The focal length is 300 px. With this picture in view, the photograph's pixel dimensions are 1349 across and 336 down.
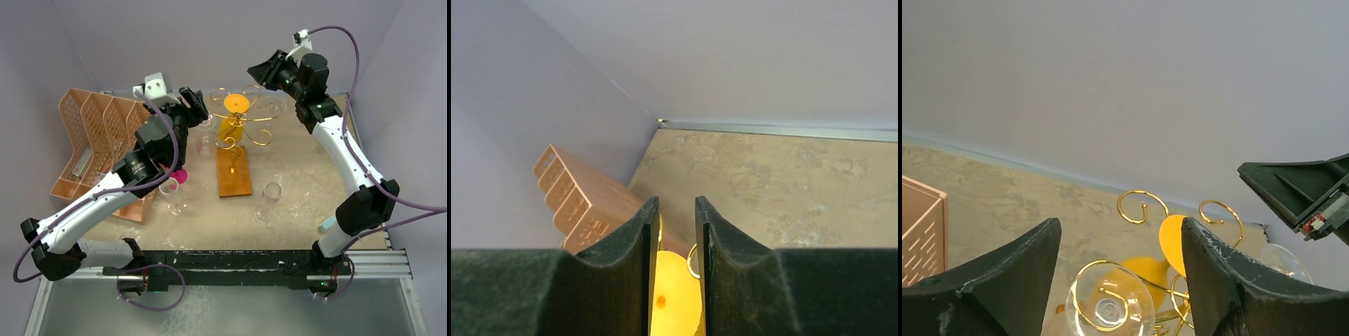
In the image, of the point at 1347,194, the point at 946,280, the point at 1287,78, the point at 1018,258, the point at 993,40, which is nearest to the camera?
the point at 946,280

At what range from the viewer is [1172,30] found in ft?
1.749

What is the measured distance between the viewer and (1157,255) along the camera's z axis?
69.5 centimetres

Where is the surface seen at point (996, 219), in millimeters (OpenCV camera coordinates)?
(-256, 102, 608)

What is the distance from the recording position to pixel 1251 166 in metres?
0.311

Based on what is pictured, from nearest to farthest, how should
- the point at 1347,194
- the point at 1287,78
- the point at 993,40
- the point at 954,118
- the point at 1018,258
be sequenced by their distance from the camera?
the point at 1018,258, the point at 1347,194, the point at 993,40, the point at 1287,78, the point at 954,118

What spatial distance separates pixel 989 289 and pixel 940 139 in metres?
0.732

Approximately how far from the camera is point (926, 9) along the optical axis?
509 millimetres

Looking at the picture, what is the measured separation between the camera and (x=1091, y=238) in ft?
2.167

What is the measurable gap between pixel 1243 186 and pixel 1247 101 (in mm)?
277

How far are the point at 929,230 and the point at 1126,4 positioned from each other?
0.437m

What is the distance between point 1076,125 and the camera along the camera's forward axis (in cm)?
67.7

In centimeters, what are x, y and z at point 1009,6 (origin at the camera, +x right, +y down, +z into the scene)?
(-19.2, -26.6, 50.6)

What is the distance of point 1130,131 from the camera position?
689mm

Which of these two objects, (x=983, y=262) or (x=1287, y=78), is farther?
(x=1287, y=78)

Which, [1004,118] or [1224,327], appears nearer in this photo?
[1224,327]

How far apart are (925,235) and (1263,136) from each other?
2.222ft

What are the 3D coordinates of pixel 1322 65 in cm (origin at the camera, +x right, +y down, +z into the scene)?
(39.0, -20.4, 57.9)

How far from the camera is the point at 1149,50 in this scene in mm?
559

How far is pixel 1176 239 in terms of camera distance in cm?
31.7

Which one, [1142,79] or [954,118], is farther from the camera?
[954,118]

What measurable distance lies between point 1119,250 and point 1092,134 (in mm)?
266

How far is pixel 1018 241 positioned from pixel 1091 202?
62.4 cm
